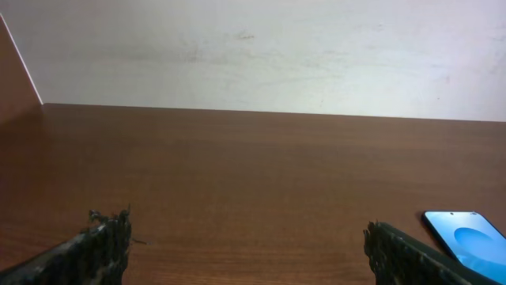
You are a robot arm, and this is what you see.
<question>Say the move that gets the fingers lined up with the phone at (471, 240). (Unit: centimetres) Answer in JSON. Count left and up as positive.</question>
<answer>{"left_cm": -25.5, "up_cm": -16.0}</answer>
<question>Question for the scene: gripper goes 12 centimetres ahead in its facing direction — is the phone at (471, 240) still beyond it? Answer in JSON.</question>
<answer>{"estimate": true}</answer>
